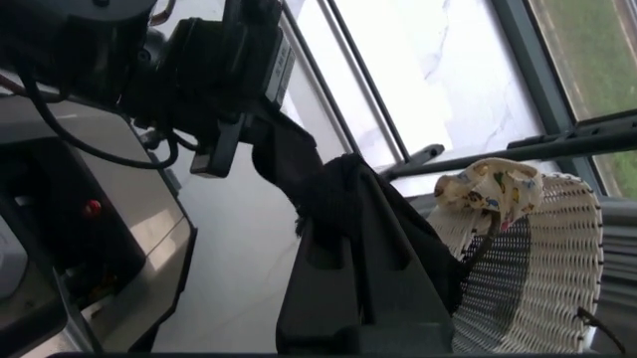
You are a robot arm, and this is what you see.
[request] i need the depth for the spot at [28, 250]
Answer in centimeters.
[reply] I'd estimate 36.9 cm.
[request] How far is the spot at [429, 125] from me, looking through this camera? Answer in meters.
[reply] Maybe 1.061 m.
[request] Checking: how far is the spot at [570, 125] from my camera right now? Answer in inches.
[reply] Estimated at 46.7 in.
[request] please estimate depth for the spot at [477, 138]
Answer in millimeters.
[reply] It's roughly 1121 mm from the lens.
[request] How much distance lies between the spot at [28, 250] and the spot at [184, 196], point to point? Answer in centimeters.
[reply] Approximately 44.4 cm.
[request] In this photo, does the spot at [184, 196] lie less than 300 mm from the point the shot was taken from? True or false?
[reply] False
